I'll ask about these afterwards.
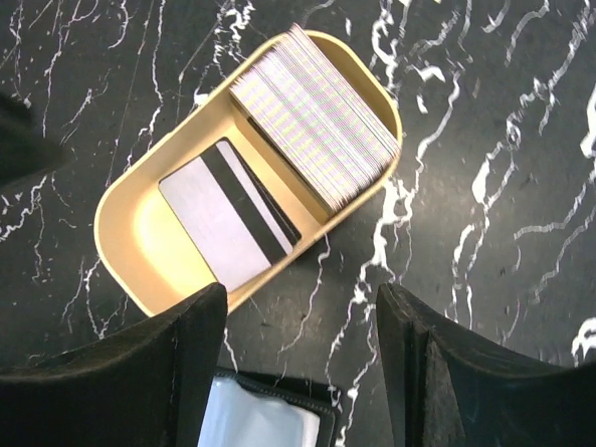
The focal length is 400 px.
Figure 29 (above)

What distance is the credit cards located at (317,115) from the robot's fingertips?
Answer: about 4.0 inches
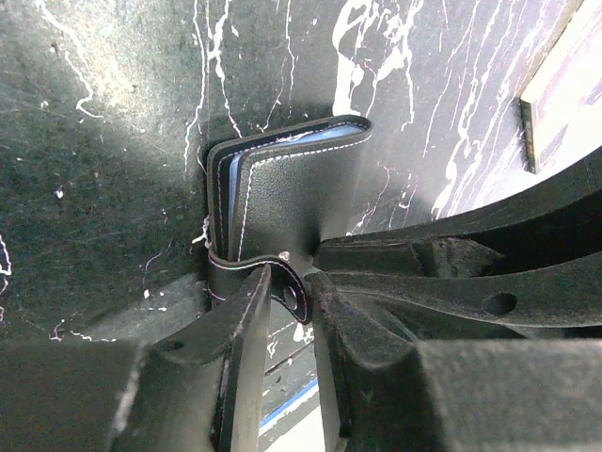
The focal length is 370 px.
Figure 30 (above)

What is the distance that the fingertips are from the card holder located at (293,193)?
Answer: about 1.3 inches
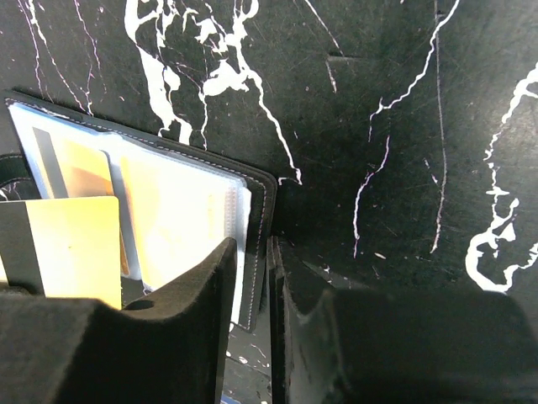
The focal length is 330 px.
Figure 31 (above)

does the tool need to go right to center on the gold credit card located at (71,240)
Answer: nope
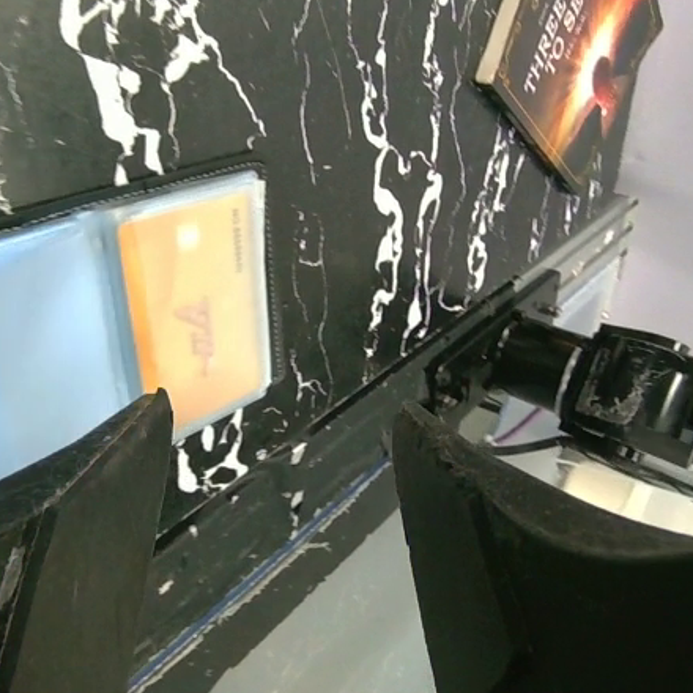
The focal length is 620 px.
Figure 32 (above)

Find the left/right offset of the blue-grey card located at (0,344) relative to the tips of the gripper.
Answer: 3.3 inches left
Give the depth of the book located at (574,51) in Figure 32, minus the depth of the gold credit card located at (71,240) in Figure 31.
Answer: 10.1 inches
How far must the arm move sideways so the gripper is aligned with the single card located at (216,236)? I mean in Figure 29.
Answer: 2.4 inches left
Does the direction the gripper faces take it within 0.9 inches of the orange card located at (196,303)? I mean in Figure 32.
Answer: nope
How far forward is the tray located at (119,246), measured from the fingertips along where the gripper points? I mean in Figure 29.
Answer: about 3.0 inches
